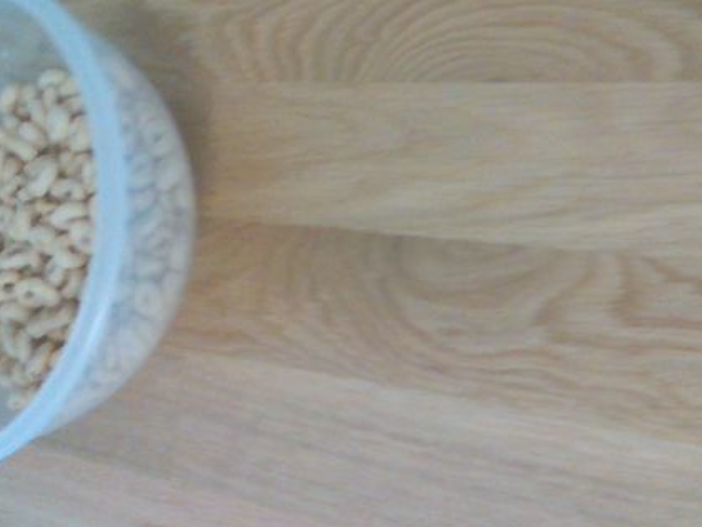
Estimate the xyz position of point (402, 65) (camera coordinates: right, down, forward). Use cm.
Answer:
(1.7, -6.6, 33.7)

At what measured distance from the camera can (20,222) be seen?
388 millimetres

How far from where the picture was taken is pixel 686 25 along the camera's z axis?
28.6 cm

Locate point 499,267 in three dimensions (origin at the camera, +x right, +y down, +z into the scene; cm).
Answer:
(4.7, 0.1, 31.9)

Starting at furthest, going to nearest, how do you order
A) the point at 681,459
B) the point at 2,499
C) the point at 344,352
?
the point at 2,499, the point at 344,352, the point at 681,459

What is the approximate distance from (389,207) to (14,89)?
156mm

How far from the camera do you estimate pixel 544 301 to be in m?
0.31

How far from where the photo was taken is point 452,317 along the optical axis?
0.33m

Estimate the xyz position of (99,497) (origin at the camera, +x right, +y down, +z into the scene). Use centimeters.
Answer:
(-10.0, 9.3, 41.3)

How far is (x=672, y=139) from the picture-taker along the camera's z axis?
28.9cm

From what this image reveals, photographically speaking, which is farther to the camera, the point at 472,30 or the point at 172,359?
the point at 172,359

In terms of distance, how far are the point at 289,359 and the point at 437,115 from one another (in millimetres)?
103

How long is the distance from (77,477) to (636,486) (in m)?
0.23

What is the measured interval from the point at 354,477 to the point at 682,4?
187mm

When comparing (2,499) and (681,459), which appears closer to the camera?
(681,459)

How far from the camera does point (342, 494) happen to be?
353 millimetres

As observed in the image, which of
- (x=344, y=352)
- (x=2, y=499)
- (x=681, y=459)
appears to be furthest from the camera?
(x=2, y=499)

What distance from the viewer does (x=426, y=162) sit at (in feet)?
1.09

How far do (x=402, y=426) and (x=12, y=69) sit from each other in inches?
7.95

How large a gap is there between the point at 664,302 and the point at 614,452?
47 mm

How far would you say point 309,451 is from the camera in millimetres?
360

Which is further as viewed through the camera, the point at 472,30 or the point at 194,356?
the point at 194,356

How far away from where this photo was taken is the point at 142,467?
0.40m
